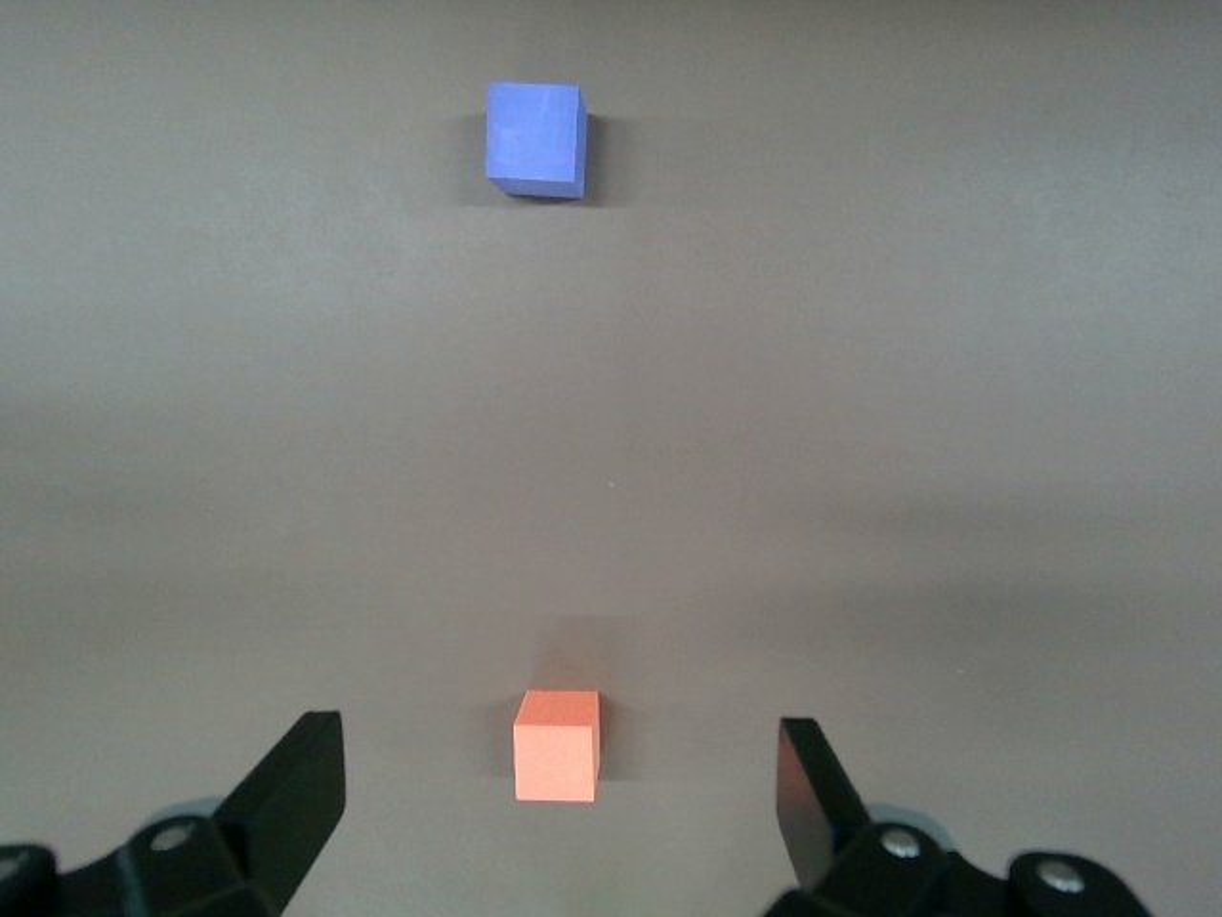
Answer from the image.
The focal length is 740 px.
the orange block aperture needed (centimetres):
7
